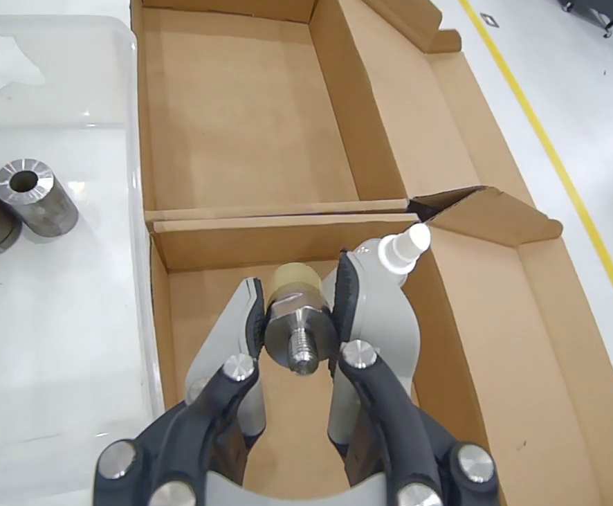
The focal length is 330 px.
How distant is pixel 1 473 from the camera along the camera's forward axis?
0.662 feet

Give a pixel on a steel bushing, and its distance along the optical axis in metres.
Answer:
(36, 198), 0.230 metres

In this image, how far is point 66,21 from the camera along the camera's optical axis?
0.237 metres

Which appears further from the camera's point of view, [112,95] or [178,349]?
[112,95]

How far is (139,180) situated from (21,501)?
0.755 ft

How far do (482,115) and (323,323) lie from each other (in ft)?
1.696

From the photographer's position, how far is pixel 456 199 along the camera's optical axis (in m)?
0.286

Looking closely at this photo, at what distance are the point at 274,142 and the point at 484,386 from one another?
0.307 meters

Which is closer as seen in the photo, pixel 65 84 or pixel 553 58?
pixel 65 84

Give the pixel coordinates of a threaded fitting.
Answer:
(298, 336)

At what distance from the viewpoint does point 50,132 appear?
0.305 m

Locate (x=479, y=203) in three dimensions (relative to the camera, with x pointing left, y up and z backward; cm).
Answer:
(-15.0, 4.3, -28.6)

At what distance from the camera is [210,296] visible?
28.3 centimetres

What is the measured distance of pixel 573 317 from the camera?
1.240 feet

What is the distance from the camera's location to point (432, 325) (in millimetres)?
281

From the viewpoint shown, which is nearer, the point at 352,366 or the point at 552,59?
the point at 352,366

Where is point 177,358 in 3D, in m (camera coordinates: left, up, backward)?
(0.103, -0.084, -0.257)

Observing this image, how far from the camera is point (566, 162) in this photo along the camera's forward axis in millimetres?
1676

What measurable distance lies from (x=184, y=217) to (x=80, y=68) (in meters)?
0.159
